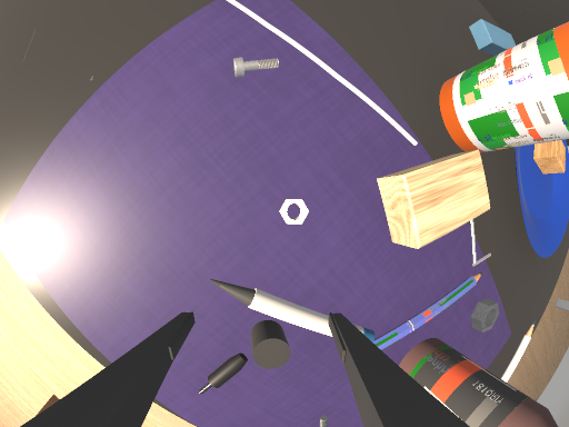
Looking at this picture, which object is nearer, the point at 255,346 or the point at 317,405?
the point at 255,346

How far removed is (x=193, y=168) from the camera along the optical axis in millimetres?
130

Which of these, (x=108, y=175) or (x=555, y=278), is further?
(x=555, y=278)

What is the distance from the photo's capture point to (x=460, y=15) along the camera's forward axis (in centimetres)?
16.1

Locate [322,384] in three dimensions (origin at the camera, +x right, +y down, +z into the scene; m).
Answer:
(0.026, 0.117, 0.149)

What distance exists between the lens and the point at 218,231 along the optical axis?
0.13m

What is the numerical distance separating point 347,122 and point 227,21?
10.0 centimetres

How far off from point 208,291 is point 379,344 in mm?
113

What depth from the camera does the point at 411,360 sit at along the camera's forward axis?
5.97 inches

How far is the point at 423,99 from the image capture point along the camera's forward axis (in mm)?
153

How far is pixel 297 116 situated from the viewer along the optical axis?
0.14 metres

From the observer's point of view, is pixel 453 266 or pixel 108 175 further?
pixel 453 266

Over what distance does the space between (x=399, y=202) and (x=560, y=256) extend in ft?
1.14

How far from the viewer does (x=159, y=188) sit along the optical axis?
12.7 cm

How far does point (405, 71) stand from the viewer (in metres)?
0.15

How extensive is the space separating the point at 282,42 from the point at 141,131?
9.9cm

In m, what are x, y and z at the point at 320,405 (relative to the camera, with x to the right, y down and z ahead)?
(0.026, 0.140, 0.150)
